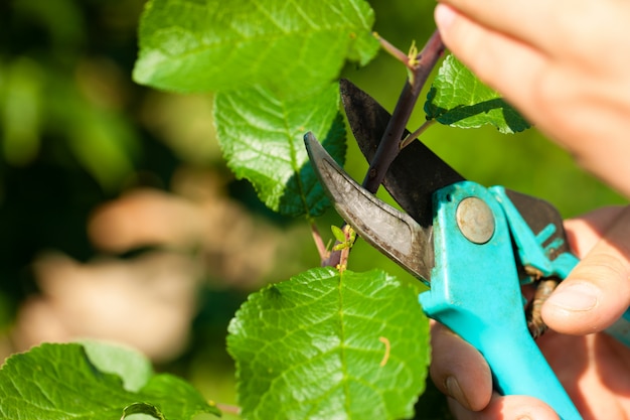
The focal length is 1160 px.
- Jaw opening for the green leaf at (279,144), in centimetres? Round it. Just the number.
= 5
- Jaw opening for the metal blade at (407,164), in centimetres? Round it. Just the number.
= 2
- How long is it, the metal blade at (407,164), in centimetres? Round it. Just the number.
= 6
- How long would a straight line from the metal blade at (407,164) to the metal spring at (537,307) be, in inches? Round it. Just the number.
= 3
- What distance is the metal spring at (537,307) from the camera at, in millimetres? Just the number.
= 417
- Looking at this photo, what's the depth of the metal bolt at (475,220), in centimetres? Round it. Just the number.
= 39
